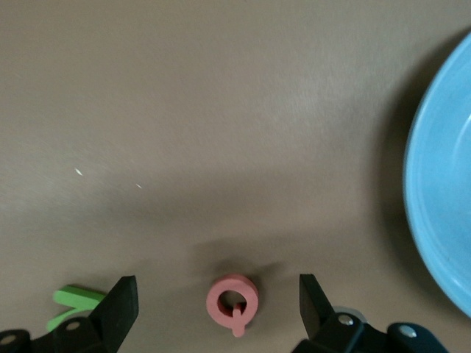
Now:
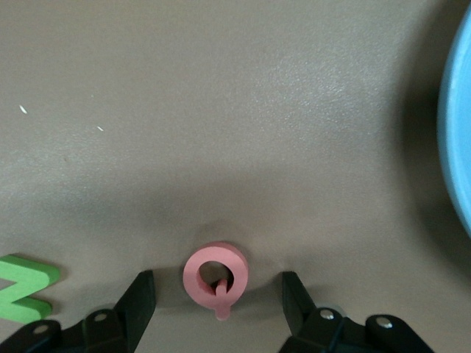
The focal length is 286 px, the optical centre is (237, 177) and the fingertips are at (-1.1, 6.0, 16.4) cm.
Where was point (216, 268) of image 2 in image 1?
[232, 297]
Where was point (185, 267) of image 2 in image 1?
[207, 296]
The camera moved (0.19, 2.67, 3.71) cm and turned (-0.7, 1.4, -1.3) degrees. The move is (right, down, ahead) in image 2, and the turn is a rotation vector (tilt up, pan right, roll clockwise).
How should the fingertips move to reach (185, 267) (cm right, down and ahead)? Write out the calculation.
Same point in image 1: (207, 296)
Lens distortion: small
With the camera's turn undone = (207, 296) rotated by (0.7, -1.4, 1.3) degrees = (197, 291)
Parallax in y = 291 - 267 = 24 px
Pixels from centre = 291 - 177 = 114 px
Depth = (focal length * move down - pixels from centre * move ahead) / parallax = (286 * 2.67 - 114 * 3.71) / 24 = (763.62 - 422.94) / 24 = 340.68 / 24 = 14.2 cm
Right of the camera = (x - centre x) * depth / focal length = (185 - 237) * 14.2 / 286 = -2.6 cm
Down from the camera = (y - centre y) * depth / focal length = (267 - 177) * 14.2 / 286 = 4.5 cm
Offset = (right, down, depth) - fingertips = (-2.6, 4.5, 14.2) - (-1.1, 6.0, 16.4) = (-1.5, -1.5, -2.2) cm
Between the fingers? maybe
